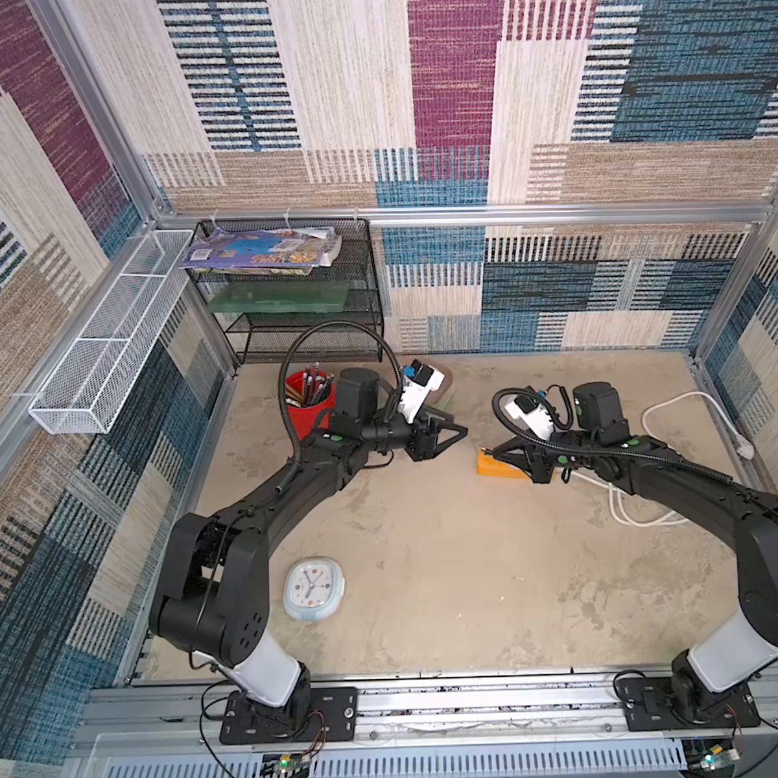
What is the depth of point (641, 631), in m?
0.83
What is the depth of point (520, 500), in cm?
98.0
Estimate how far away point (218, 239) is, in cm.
91.8
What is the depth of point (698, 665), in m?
0.65
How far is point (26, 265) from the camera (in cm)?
67.0
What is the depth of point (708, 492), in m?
0.55
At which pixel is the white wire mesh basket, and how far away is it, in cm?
(78, 397), 70.6 cm
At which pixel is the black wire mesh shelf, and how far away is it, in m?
(333, 310), 0.951 m
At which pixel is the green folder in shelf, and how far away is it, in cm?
(237, 296), 100.8 cm
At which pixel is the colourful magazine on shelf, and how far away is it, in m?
(296, 251), 0.830 m
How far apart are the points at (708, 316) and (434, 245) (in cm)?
68.8
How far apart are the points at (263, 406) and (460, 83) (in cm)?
77.2
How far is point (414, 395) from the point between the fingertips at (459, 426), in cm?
11.7
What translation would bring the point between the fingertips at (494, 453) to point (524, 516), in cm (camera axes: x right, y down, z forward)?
6.9, 13.4, 10.9
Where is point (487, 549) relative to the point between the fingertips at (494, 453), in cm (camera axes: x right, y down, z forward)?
-0.6, 18.8, 7.6
